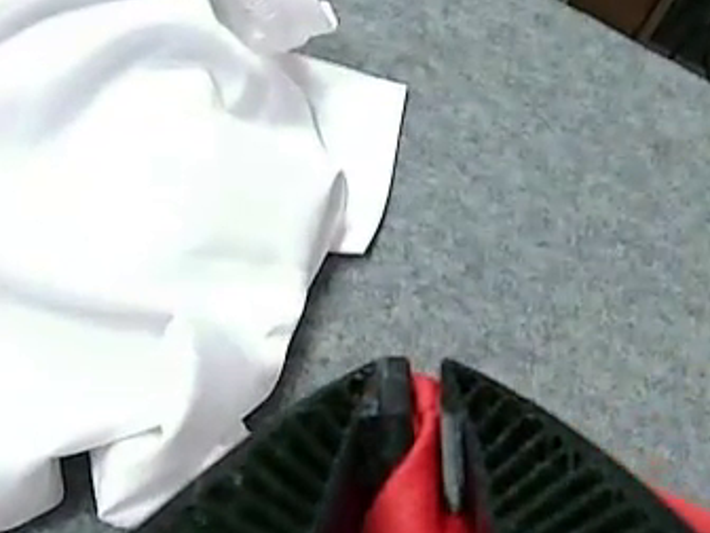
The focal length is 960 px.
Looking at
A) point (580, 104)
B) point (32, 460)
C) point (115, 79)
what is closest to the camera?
point (32, 460)

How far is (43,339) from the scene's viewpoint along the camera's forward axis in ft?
1.180

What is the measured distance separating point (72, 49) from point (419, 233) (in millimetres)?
170

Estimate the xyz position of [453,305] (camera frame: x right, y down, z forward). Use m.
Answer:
(0.045, 0.018, 0.437)

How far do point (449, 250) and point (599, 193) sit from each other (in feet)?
0.305

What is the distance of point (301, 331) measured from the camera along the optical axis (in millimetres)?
419

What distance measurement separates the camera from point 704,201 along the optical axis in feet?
1.617

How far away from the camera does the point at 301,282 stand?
1.285ft

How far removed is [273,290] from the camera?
1.262 feet

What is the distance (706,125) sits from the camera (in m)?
0.524

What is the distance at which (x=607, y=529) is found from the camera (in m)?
0.096

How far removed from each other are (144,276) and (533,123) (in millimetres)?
233

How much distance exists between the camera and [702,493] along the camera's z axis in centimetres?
40.4

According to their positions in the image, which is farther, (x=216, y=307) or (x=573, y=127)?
(x=573, y=127)

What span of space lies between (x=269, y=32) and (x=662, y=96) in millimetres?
231

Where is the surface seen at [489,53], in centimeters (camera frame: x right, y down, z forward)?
(7.5, -11.9, 52.8)

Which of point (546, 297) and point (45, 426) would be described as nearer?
point (45, 426)

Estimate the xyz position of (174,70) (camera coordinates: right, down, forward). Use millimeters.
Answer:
(-77, -84, 421)

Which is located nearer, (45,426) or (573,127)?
(45,426)

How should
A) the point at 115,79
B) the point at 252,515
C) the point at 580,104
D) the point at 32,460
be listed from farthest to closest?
the point at 580,104
the point at 115,79
the point at 32,460
the point at 252,515

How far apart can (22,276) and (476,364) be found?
18.7 centimetres

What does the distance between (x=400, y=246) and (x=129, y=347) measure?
0.141m

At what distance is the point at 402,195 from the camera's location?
0.466 metres
